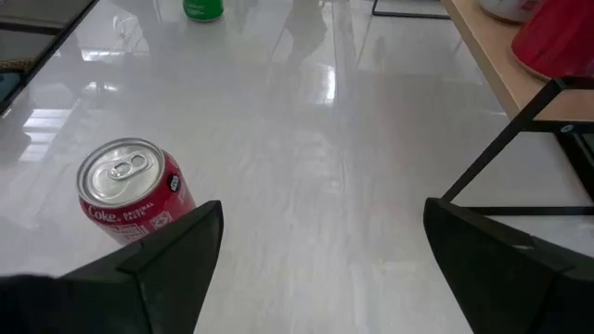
**Tell the distance of the fingers tips to the red Coca-Cola can seen at (x=135, y=196).**
roughly 13.6 cm

